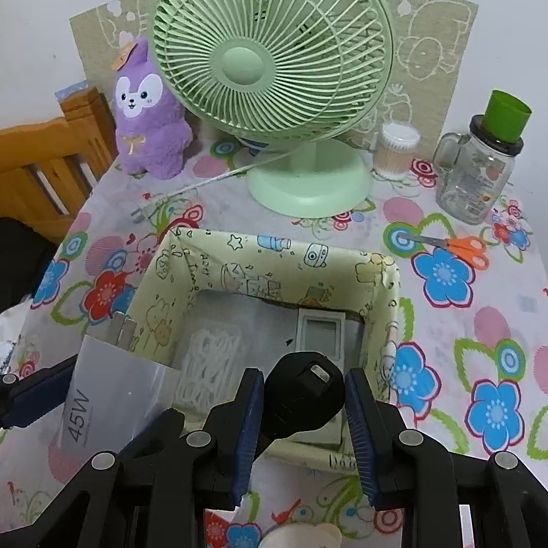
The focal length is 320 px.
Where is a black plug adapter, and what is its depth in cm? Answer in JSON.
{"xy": [304, 397], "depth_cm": 11.6}
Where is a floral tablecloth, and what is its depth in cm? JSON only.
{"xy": [477, 316], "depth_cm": 32.9}
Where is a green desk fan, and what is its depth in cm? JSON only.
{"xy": [272, 63], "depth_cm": 18.7}
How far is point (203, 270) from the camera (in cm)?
29.5
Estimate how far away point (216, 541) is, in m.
0.216
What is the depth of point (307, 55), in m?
0.178
